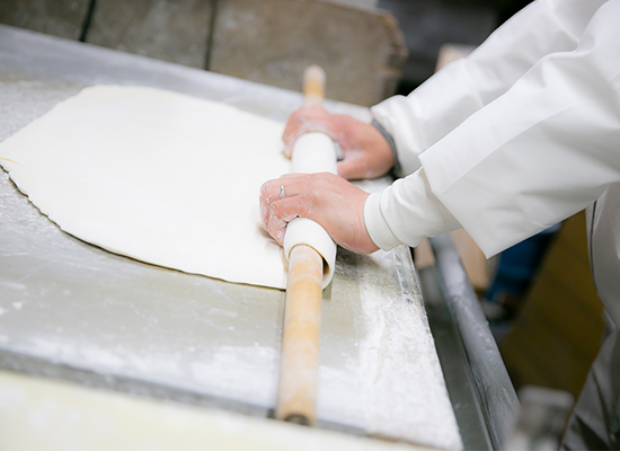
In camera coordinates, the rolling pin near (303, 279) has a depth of 849mm.
